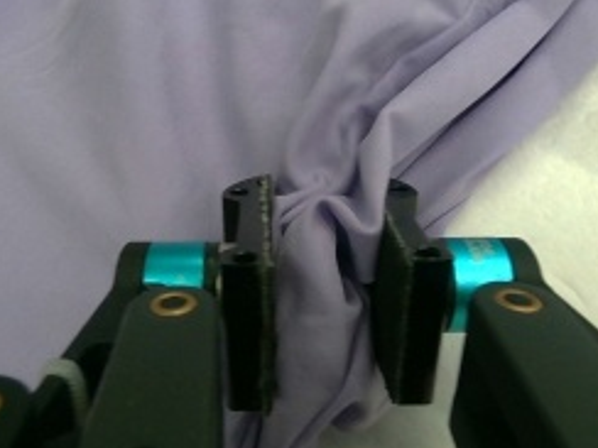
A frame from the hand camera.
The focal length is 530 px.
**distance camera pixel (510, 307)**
0.068 m.

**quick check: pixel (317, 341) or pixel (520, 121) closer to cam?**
Pixel (317, 341).

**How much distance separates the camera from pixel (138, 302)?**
0.067 m.

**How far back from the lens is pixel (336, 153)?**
0.103 m.

